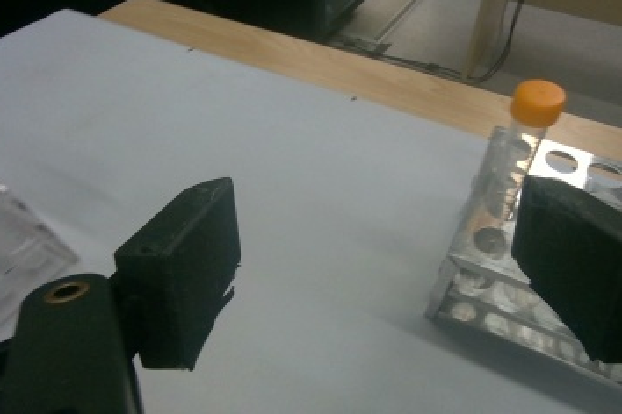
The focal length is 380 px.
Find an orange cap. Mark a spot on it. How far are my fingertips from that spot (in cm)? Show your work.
Where the fingertips would meet: at (379, 232), depth ≈ 11.2 cm
Orange cap: at (540, 97), depth ≈ 16.1 cm
Forward = object depth - fingertip depth = 16.1 - 11.2 = 4.9 cm
Right of the fingertips ≈ 7.2 cm
Down from the fingertips ≈ -5.4 cm
Distance = sqrt(forward^2 + right^2 + down^2) = sqrt(4.9^2 + 7.2^2 + (-5.4)^2) = 10.2 cm
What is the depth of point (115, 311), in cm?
6.1
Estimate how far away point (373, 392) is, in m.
0.205
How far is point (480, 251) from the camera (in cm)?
17.6
